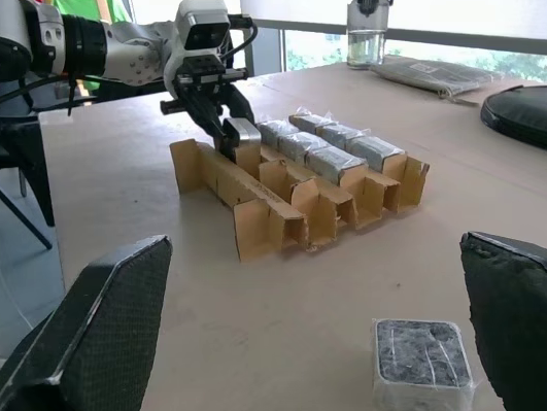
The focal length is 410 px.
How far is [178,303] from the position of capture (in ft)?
0.88

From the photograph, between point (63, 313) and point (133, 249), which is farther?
point (133, 249)

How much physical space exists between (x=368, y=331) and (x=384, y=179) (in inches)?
5.59

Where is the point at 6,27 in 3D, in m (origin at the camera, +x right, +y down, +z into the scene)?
(-0.242, -0.162, 0.373)

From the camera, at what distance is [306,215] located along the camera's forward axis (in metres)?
0.32

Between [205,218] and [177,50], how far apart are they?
183 mm

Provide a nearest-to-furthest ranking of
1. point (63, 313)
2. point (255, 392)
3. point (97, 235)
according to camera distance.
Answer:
point (63, 313) → point (255, 392) → point (97, 235)

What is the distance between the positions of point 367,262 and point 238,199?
5.00 inches

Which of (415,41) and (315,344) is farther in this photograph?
(415,41)

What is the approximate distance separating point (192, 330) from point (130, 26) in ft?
1.20

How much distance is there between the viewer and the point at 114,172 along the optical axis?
0.47 meters

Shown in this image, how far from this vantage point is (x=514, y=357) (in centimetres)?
7.6

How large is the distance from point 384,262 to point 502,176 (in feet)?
0.63

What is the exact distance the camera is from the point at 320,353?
22.4cm

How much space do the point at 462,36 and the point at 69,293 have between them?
1038 millimetres

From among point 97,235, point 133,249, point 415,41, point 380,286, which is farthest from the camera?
point 415,41

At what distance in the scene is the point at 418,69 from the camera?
28.01 inches

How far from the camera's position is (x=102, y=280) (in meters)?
0.07

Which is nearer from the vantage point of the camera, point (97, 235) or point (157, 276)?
point (157, 276)

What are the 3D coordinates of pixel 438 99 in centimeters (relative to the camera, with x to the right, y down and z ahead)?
(25.5, -16.4, 63.2)

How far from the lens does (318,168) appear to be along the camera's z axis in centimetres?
34.9

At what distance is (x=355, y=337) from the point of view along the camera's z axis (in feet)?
0.76

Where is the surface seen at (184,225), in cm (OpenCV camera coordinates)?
(-7.9, 1.8, 36.2)
